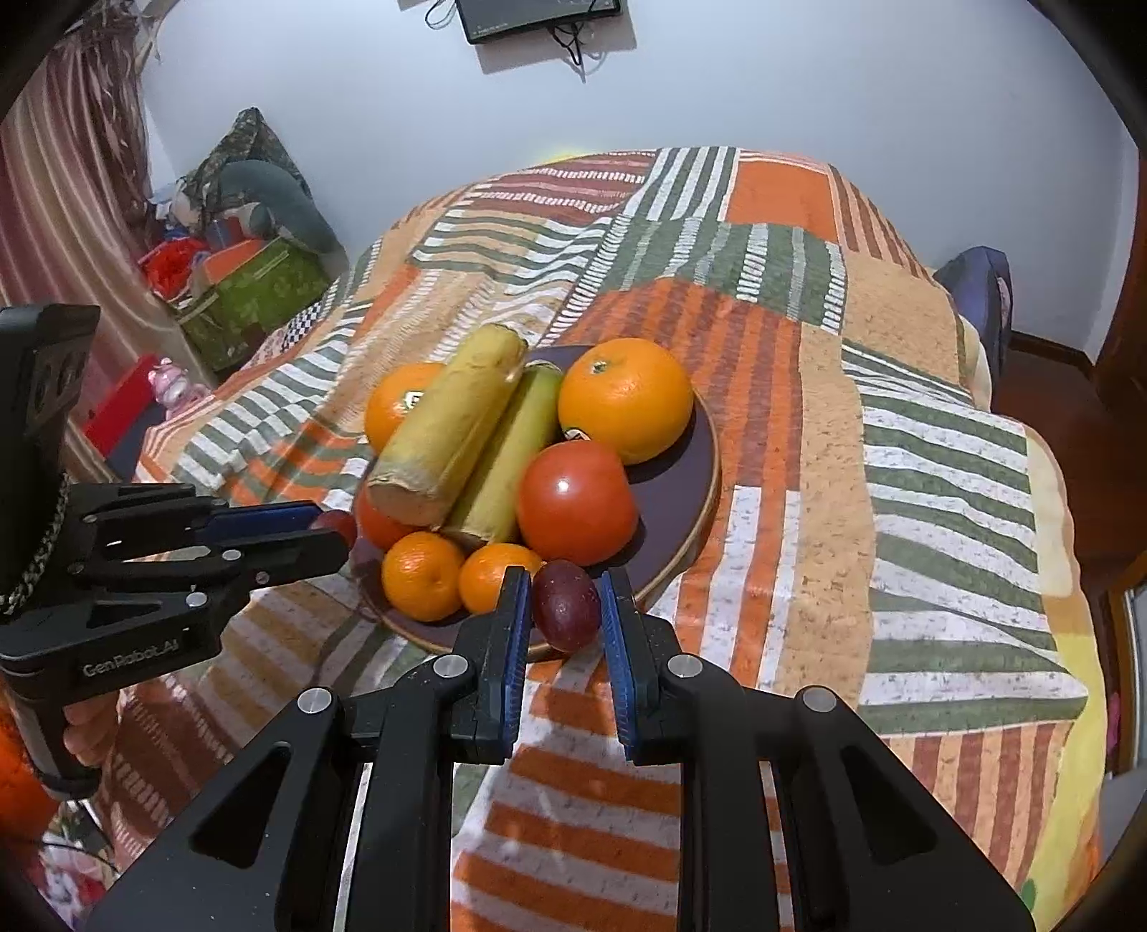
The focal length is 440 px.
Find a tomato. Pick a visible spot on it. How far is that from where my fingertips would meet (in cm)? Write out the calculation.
Where the fingertips would meet: pixel (564, 597), depth ≈ 12.9 cm
Tomato: pixel (575, 500), depth ≈ 15.9 cm
Forward = object depth - fingertip depth = 15.9 - 12.9 = 3.0 cm
Right of the fingertips ≈ 0.4 cm
Down from the fingertips ≈ -2.8 cm
Distance = √(forward² + right² + down²) = √(3.0² + 0.4² + (-2.8)²) = 4.1 cm
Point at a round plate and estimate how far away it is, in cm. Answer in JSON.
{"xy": [674, 487], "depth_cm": 18.5}
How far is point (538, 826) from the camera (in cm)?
11.5
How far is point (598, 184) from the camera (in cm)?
43.1
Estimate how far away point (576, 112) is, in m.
0.882
